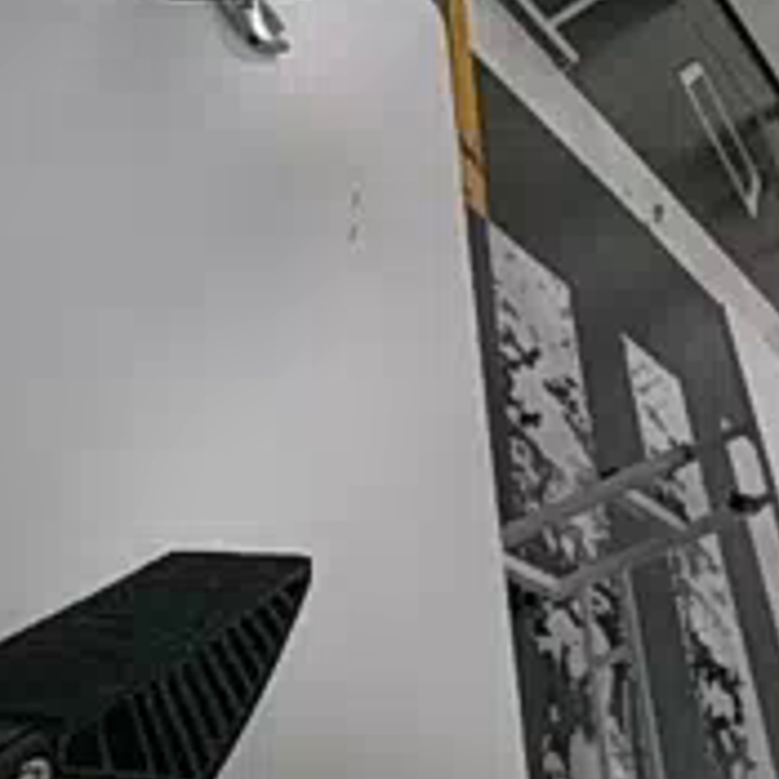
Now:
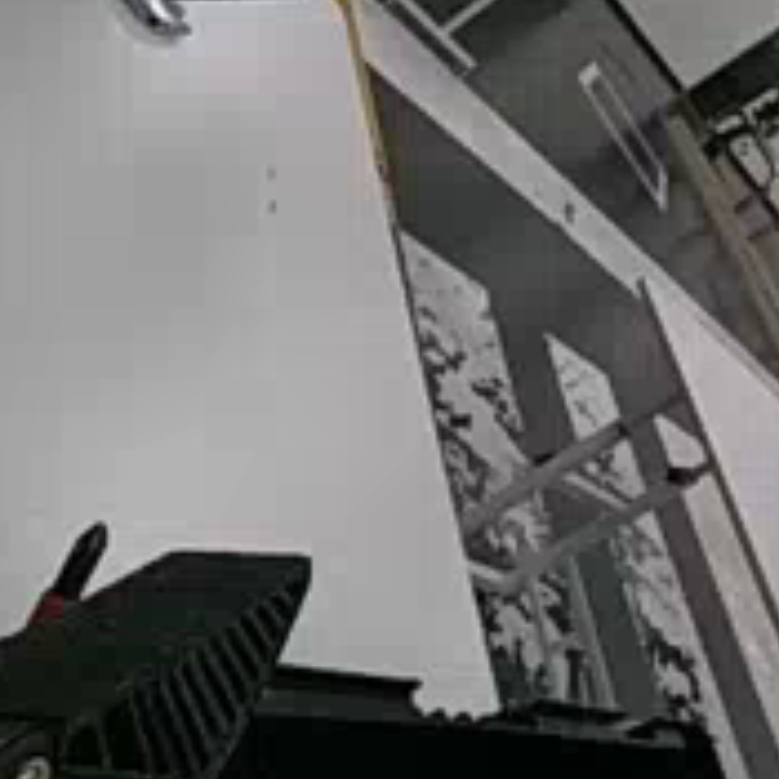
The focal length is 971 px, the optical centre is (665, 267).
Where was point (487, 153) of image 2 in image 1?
[582, 148]
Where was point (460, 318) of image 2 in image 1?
[540, 314]
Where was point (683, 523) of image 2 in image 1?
[742, 544]
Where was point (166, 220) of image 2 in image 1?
[242, 249]
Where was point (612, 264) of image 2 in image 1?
[696, 268]
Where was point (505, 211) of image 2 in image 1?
[594, 208]
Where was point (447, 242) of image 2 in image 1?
[534, 237]
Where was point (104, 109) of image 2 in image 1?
[193, 132]
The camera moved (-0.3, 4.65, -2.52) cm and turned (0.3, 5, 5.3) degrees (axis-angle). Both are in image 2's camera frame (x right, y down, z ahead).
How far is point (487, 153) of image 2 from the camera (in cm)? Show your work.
In image 1: (582, 148)
Lens distortion: small
Without the rotation = (582, 148) rotated by (-0.3, -5, -5.3) degrees = (485, 164)
Disparity in y = 164 − 153 = 11 px
Pixels from centre = 164 − 267 = -103 px
Depth = (focal length × move down − pixels from centre × move ahead) ÷ disparity = (971 × 4.65 − (-103) × (-2.52)) ÷ 11 = (4515.15 − 259.56) ÷ 11 = 4255.59 ÷ 11 = 386.9 cm
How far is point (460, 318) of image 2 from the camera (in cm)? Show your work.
In image 1: (540, 314)
Lens distortion: small
Without the rotation = (540, 314) rotated by (-0.3, -5, -5.3) degrees = (458, 335)
Disparity in y = 335 − 318 = 17 px
Pixels from centre = 335 − 267 = 68 px
Depth = (focal length × move down − pixels from centre × move ahead) ÷ disparity = (971 × 4.65 − 68 × (-2.52)) ÷ 17 = (4515.15 − (-171.36)) ÷ 17 = 4686.51 ÷ 17 = 275.7 cm
